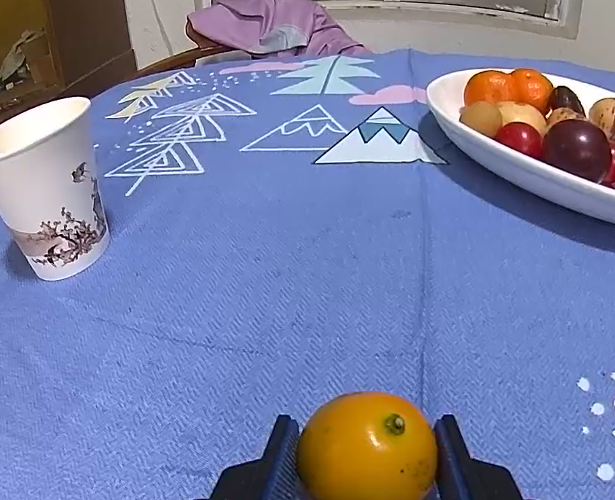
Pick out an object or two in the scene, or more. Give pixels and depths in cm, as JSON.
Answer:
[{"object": "yellow-orange fruit", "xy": [368, 469], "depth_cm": 9.3}]

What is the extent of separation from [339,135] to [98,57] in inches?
41.70

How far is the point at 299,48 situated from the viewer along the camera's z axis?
3.206ft

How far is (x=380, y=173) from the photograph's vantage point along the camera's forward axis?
280 mm

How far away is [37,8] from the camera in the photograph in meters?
0.810

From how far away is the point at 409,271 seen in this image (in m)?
0.203

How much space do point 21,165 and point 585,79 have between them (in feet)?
1.988

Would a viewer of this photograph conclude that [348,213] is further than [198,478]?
Yes

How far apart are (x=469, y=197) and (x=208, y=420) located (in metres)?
0.191

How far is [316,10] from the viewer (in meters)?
0.965

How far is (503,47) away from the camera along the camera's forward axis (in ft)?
3.954

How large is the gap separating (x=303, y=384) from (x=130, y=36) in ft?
4.718

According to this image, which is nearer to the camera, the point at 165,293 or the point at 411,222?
the point at 165,293

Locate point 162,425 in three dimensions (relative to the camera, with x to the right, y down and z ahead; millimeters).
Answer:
(-55, 62, 149)

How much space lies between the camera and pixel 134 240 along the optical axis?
246mm

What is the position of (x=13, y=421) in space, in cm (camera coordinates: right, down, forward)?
(-12.8, 6.5, 15.0)

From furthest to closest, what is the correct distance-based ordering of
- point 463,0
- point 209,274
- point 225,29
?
point 463,0, point 225,29, point 209,274

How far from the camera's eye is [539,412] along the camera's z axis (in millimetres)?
138
